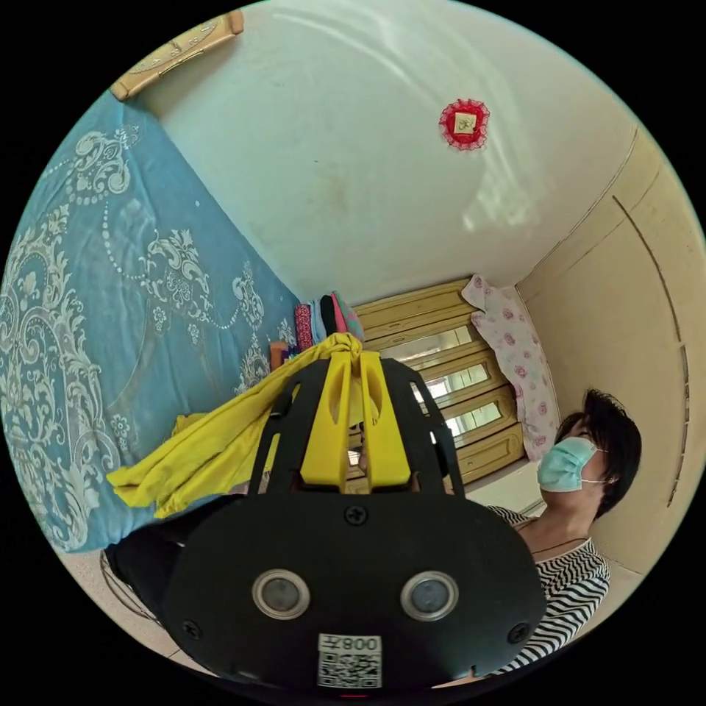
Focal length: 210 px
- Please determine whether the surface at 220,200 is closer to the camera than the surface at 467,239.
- Yep.
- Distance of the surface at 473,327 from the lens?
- 207 centimeters.
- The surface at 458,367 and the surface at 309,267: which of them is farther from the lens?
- The surface at 458,367.
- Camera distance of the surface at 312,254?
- 134 centimeters.
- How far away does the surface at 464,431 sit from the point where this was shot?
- 190 centimeters.
